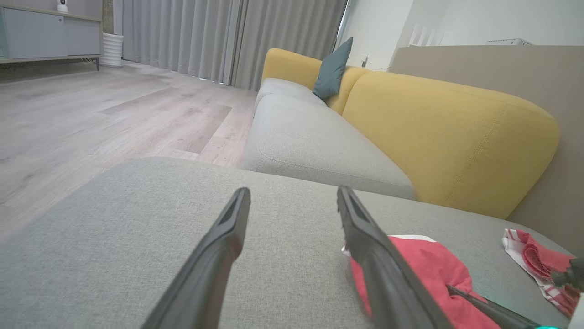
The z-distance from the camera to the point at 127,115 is 1.45 m.
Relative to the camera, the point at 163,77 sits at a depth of 2.77 m.
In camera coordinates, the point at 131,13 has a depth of 2.97 m.
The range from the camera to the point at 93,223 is 0.25 m.
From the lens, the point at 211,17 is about 3.08 m away.
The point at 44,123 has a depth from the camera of 1.10 m.
